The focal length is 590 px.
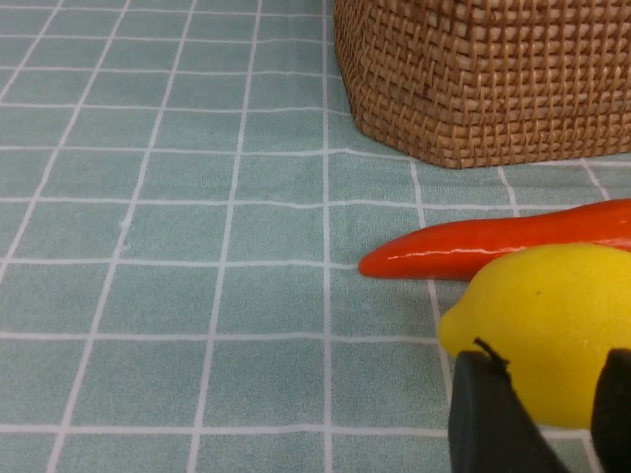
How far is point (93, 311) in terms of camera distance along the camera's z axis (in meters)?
0.249

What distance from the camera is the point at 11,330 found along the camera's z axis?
0.242 metres

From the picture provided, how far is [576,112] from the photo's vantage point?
30.5 cm

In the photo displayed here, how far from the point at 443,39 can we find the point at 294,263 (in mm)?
124

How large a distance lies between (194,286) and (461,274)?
0.116 metres

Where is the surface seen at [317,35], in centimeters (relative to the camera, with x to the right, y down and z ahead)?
(0.2, -14.0, 41.7)

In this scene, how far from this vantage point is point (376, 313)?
0.252 meters

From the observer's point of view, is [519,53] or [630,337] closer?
[630,337]

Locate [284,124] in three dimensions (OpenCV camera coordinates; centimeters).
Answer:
(-1.8, -6.5, 34.4)

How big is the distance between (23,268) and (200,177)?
0.094 m

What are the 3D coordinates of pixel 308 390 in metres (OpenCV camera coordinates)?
(-0.003, 0.059, 0.225)

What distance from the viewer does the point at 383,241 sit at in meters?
0.281

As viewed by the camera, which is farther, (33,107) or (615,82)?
(33,107)

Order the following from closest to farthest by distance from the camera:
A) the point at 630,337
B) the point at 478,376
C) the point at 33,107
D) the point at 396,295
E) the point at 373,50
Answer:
the point at 478,376
the point at 630,337
the point at 396,295
the point at 373,50
the point at 33,107

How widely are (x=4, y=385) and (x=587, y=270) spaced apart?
0.214 meters

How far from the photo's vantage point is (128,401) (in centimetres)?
22.1

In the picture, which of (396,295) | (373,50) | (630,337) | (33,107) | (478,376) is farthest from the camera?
(33,107)

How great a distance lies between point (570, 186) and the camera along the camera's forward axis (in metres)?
0.312

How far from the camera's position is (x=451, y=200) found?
30.3cm

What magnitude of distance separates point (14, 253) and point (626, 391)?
9.97 inches

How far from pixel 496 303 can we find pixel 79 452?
0.153m

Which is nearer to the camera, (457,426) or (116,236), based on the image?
(457,426)

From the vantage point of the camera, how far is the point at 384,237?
28.3cm
